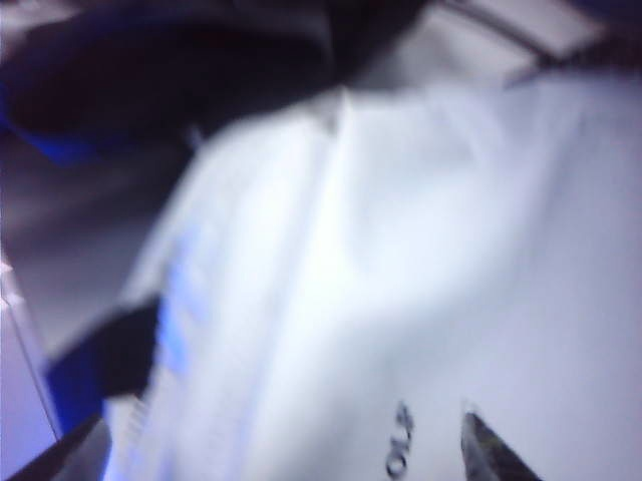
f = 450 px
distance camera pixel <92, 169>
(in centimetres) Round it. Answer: 31 cm
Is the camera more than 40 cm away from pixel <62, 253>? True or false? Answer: False
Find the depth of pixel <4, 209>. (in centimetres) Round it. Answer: 28 cm
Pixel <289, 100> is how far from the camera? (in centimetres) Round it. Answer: 32 cm
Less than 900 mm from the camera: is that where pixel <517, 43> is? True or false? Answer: True
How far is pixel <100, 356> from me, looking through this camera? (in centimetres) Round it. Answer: 23 cm
